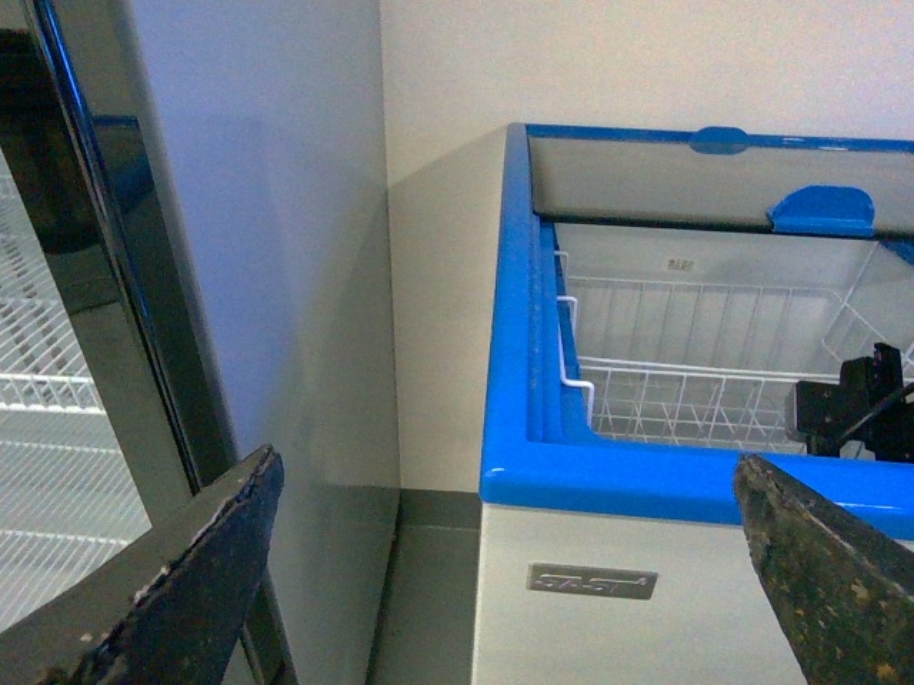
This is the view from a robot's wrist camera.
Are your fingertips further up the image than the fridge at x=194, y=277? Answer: No
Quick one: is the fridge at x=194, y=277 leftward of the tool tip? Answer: Yes
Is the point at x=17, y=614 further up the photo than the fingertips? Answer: No
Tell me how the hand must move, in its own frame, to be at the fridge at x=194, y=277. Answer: Left: 14.0 centimetres, down: 4.1 centimetres and forward: 18.9 centimetres
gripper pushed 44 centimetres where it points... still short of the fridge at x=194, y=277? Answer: No
